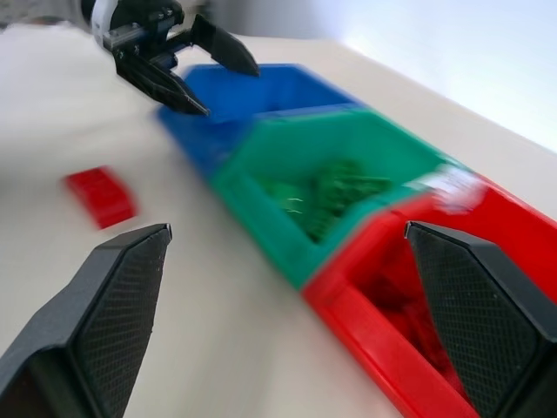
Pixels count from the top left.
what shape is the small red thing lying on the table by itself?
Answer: it's a small rectangular block.
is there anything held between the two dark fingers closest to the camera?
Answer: no, they're open and empty.
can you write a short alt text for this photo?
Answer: a wrist camera view of a robot gripper near a row of colored bins on a pale table, with another gripper in the background.
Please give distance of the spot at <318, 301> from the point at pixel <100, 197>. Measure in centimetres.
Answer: About 17.7 centimeters.
